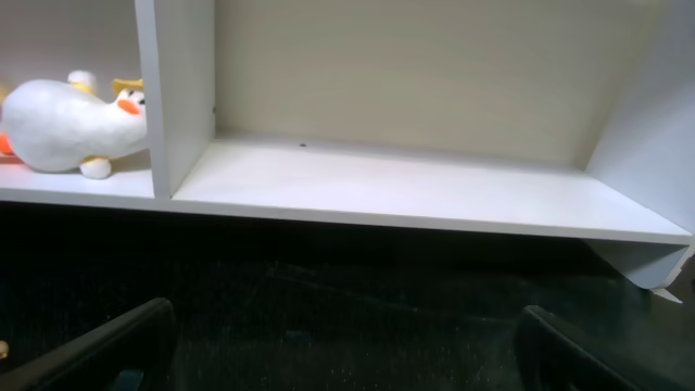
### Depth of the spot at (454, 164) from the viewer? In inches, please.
The camera is 18.3 inches from the spot at (454, 164).

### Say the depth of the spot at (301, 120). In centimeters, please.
The depth is 47.4 centimeters.

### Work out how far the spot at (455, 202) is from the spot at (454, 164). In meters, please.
They're about 0.115 meters apart.

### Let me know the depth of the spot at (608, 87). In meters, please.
The camera is 0.485 meters from the spot at (608, 87).

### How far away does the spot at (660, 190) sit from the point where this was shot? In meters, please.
Roughly 0.420 meters from the viewpoint.

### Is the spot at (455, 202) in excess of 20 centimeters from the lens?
yes

